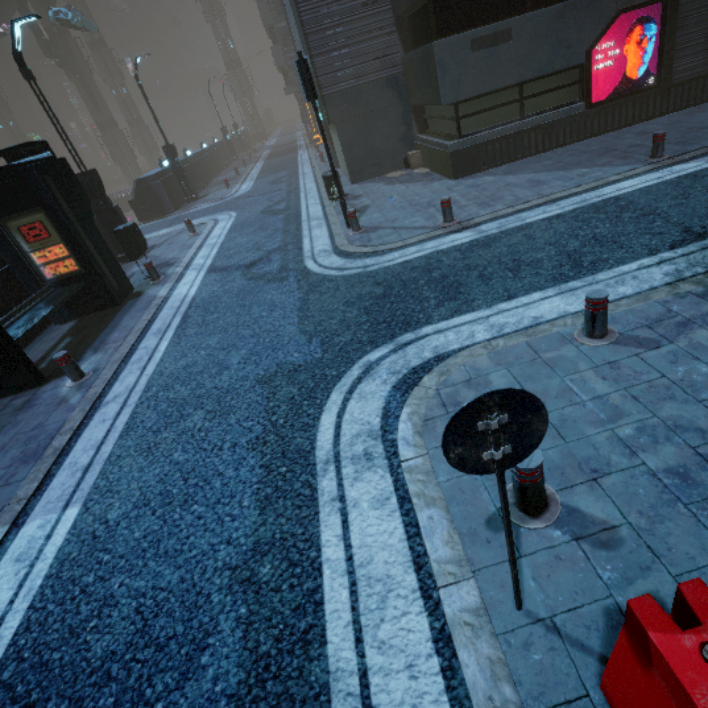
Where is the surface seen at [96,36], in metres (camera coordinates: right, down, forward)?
(-32.32, -40.16, 54.64)

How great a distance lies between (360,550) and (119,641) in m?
2.02

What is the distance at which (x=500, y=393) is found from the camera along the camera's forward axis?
1790 mm

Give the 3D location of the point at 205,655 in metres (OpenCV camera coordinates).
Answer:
(-1.08, 2.20, 3.17)

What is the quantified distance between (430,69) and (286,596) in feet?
43.3

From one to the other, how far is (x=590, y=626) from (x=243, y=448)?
3.71 m

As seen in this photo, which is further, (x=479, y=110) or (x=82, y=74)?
(x=82, y=74)

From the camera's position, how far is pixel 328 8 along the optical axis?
43.9 ft

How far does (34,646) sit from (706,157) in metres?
13.2

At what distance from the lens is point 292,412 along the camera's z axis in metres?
5.31

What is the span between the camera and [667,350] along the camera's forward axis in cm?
425

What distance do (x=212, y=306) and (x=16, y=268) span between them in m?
5.04

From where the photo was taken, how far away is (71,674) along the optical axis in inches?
132

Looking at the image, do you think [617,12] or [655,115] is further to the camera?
[655,115]

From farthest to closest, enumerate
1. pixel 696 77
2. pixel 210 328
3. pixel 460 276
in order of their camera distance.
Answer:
pixel 696 77, pixel 210 328, pixel 460 276

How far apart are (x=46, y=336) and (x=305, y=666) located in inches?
426

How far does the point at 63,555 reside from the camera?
442 centimetres

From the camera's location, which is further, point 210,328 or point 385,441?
point 210,328

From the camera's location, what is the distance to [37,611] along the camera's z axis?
3.95 metres

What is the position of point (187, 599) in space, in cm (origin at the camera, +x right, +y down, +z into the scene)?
(-136, 203, 359)

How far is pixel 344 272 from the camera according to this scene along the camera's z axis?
880cm

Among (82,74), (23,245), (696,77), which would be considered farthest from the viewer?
(82,74)

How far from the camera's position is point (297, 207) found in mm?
15525
